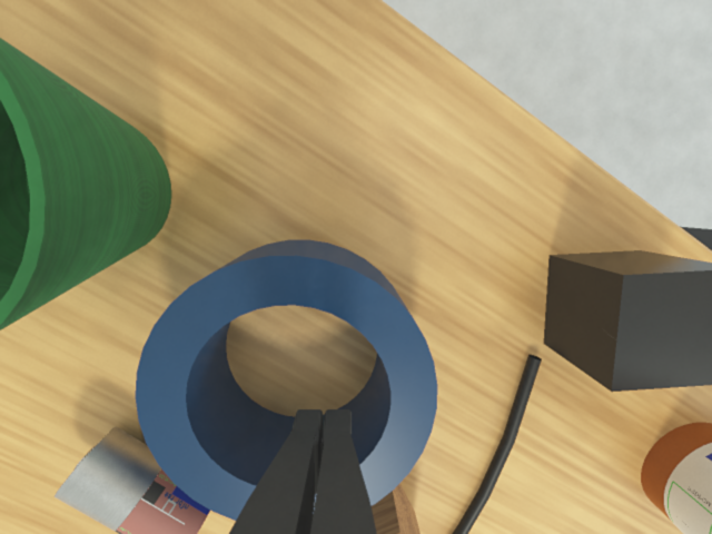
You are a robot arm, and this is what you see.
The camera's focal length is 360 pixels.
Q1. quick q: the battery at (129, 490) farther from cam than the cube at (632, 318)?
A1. Yes

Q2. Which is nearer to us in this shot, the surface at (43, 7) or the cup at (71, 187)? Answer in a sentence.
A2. Between the surface at (43, 7) and the cup at (71, 187), the one more in the foreground is the cup at (71, 187).

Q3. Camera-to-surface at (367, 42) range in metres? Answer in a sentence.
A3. The z-distance from the camera to the surface at (367, 42) is 0.154 meters.

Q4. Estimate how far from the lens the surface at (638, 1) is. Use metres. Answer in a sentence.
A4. The surface at (638, 1) lies at roughly 0.758 meters from the camera.

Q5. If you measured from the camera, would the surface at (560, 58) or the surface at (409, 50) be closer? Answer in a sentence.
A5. Looking at the surface at (560, 58) and the surface at (409, 50), the camera sits closer to the surface at (409, 50).

